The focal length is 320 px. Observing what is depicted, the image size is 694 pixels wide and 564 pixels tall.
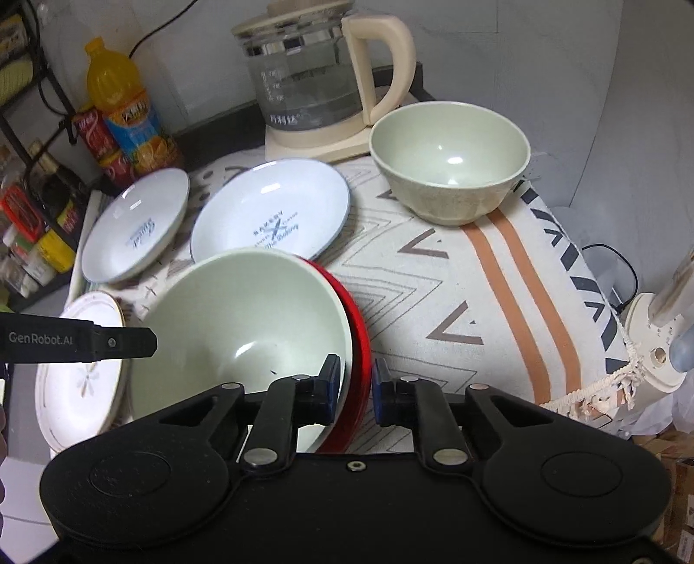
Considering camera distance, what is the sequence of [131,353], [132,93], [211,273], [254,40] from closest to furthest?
[131,353]
[211,273]
[254,40]
[132,93]

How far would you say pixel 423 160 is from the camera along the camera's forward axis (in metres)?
0.325

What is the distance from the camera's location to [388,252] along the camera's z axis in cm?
28.9

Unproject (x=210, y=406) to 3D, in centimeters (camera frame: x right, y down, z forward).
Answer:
(-4.1, 3.4, 8.0)

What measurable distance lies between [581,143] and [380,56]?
2.060ft

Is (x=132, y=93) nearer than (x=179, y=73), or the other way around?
(x=132, y=93)

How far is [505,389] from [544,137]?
71.0 centimetres

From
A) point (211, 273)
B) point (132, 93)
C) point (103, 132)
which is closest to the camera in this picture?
point (211, 273)

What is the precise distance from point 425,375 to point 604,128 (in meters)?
0.871

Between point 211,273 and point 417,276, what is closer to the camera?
point 211,273

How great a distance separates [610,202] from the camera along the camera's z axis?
27.00 inches

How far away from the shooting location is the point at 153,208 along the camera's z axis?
1.283ft

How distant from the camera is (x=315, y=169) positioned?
33.3cm

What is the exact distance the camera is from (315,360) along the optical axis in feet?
0.626

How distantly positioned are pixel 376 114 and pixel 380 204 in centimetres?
12.3

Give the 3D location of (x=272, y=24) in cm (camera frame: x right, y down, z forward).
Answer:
(-8.3, -25.7, 23.2)

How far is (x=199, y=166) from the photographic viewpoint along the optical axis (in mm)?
431

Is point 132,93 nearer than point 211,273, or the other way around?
point 211,273

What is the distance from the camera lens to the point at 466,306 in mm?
252

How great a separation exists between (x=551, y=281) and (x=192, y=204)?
0.433 m

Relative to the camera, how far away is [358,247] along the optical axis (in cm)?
29.9

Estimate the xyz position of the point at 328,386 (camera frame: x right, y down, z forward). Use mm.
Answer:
(-9, 34, 104)

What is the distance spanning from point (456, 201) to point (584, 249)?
0.778m
